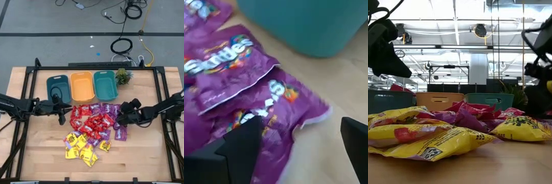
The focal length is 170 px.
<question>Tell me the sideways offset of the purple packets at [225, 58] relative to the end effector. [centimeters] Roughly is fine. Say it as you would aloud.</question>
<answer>Left by six centimetres</answer>
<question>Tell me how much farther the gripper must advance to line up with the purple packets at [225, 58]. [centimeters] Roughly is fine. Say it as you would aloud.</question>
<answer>Three centimetres</answer>
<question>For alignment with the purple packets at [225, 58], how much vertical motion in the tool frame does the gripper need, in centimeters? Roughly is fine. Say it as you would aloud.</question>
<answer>Up by four centimetres</answer>
